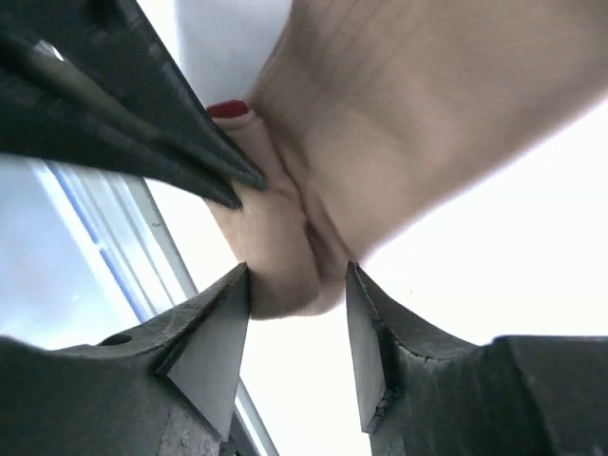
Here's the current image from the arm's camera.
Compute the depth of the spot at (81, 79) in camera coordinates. 7.9 cm
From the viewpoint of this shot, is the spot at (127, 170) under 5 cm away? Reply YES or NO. NO
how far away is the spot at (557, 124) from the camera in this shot 10.7 cm
